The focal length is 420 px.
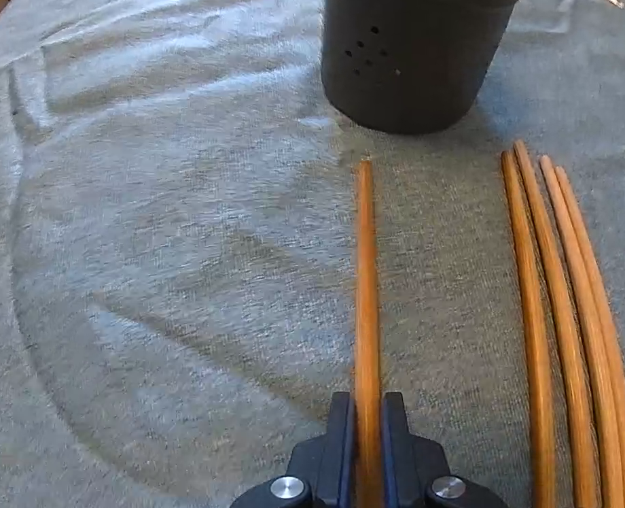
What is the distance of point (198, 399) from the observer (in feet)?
0.422

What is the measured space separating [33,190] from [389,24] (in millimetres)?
175

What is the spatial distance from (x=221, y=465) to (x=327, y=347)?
5.2cm

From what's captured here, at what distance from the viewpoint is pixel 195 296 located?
14.5 cm

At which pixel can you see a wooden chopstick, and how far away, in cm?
(365,280), 14.2 cm

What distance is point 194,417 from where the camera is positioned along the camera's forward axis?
0.413 feet

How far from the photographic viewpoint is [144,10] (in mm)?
238

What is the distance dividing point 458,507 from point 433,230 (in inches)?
4.20

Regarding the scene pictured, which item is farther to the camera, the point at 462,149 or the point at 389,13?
the point at 462,149

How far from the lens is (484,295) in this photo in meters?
0.141

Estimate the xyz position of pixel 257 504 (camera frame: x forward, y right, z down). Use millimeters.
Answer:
(71, -12, 48)

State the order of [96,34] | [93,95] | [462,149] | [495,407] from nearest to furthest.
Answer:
1. [495,407]
2. [462,149]
3. [93,95]
4. [96,34]

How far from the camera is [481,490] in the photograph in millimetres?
69

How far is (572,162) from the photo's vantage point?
16.8 centimetres

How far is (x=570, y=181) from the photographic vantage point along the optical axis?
0.537 ft

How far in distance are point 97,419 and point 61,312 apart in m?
0.046

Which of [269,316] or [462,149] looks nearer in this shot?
[269,316]

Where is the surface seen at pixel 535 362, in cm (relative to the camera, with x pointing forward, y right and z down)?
(12.4, 7.6, 3.6)

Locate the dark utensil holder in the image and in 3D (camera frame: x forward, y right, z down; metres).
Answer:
(412,29), at (0.126, 0.031, -0.078)

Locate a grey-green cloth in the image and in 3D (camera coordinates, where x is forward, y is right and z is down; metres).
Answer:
(135, 183), at (0.168, -0.077, -0.031)
